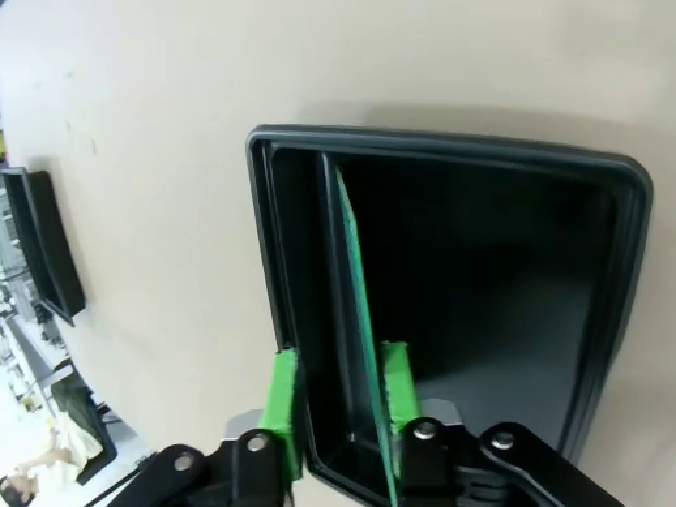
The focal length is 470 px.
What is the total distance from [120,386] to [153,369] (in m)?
0.159

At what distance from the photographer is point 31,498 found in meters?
2.222

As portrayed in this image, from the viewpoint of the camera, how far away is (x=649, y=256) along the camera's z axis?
0.123 m

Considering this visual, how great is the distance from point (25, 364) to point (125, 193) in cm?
217.5

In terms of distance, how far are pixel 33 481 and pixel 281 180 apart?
314.4cm

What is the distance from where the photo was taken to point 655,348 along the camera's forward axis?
0.131 metres

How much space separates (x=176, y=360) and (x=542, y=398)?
30.1 cm

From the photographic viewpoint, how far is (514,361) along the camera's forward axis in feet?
0.551

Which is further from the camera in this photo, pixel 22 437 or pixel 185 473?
pixel 22 437

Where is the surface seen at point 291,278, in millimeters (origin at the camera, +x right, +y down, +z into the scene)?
(-19, 10, 192)

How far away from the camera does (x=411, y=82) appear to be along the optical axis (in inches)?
6.09

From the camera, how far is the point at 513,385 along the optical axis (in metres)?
0.172

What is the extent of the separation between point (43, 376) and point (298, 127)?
247.2 centimetres

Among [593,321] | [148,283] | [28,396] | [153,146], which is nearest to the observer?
[593,321]

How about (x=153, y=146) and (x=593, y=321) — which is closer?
(x=593, y=321)

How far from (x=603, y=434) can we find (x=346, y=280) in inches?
4.95

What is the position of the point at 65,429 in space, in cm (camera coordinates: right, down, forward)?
(-169.4, 107.1, 243.8)

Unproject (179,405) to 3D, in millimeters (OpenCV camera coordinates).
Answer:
(-153, 145, 419)

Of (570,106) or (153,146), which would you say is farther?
(153,146)

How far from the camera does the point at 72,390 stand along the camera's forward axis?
2.444m

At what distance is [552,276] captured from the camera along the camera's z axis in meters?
0.145

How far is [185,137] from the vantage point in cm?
24.9

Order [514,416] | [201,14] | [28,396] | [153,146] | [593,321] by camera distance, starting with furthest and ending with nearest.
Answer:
1. [28,396]
2. [153,146]
3. [201,14]
4. [514,416]
5. [593,321]
